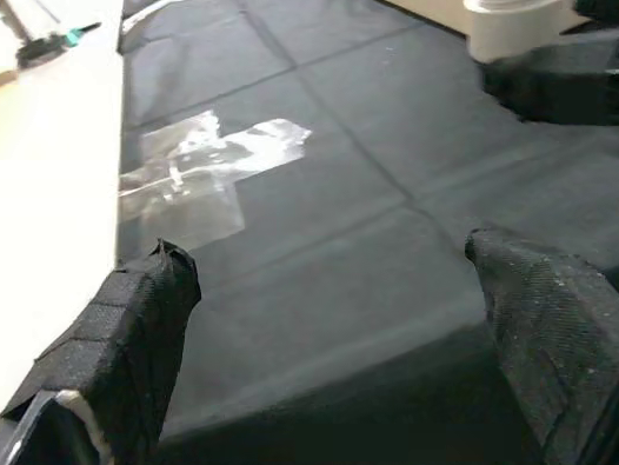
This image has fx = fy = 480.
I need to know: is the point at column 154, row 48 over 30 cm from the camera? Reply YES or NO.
YES.
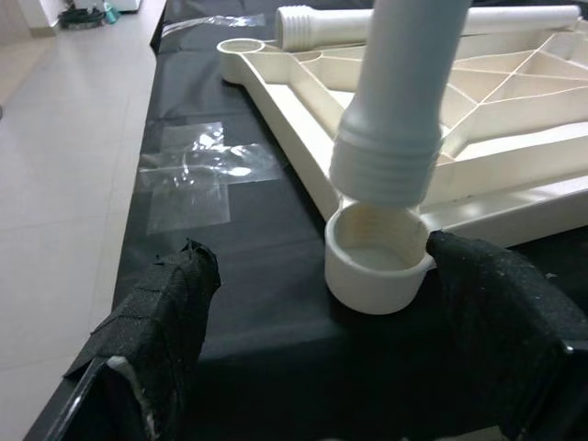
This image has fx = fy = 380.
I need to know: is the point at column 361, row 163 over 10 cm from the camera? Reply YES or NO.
YES.
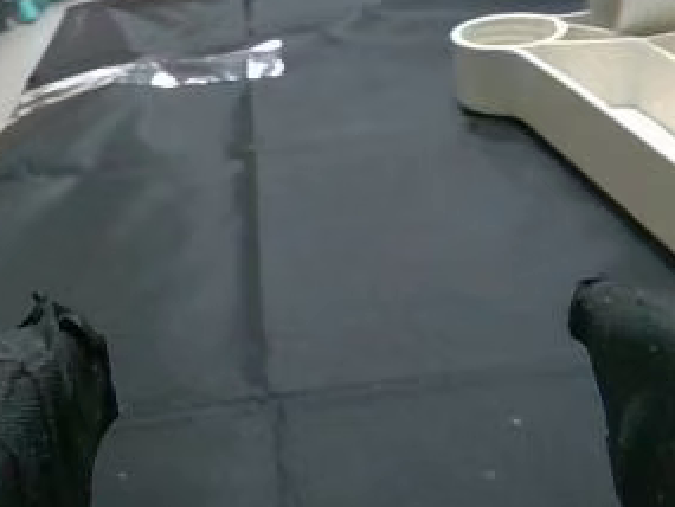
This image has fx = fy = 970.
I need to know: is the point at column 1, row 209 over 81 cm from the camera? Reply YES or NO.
NO.
